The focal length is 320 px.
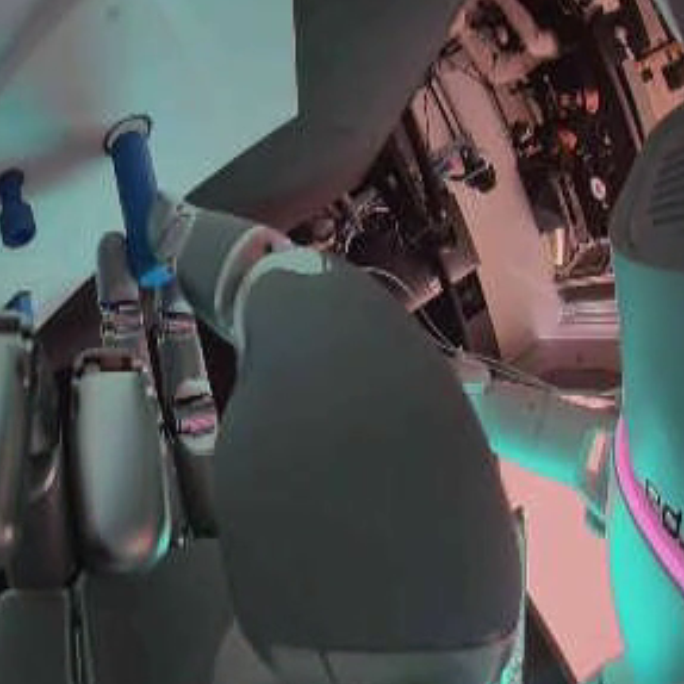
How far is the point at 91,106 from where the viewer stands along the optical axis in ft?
0.247

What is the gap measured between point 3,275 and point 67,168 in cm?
7.3

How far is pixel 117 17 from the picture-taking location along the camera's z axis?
0.194ft

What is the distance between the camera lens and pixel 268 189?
323 mm

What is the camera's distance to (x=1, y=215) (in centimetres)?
6.2

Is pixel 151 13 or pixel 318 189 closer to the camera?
pixel 151 13

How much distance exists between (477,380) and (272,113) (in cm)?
43.4

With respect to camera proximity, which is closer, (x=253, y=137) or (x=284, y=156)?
(x=253, y=137)

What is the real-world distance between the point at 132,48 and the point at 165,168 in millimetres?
83

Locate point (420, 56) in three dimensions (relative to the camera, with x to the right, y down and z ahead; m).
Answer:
(0.079, -0.190, 0.236)

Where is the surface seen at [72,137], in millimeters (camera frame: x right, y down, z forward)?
(-92, -63, 78)

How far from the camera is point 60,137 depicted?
0.073 meters

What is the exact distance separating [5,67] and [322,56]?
0.531 ft

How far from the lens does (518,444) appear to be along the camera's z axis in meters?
0.423

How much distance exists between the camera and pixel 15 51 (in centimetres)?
3.9

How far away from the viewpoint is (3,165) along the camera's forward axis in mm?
58

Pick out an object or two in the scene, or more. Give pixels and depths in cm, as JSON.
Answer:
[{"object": "short peg", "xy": [15, 206], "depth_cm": 6.5}, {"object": "long blue peg", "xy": [134, 203], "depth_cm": 9.7}]

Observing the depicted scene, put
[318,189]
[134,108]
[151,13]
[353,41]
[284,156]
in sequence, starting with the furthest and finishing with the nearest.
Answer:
[318,189] → [284,156] → [353,41] → [134,108] → [151,13]
